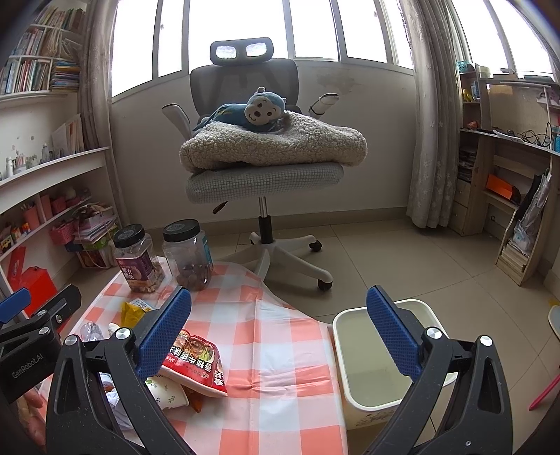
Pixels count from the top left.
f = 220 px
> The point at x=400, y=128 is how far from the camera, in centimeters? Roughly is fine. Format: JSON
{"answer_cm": 117}
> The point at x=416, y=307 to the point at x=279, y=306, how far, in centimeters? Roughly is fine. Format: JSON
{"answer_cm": 31}
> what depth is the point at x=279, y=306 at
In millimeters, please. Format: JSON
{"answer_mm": 435}
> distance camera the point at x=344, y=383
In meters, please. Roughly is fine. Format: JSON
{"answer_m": 0.26}
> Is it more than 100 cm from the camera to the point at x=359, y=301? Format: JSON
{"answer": false}
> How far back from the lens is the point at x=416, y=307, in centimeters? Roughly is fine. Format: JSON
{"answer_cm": 39}
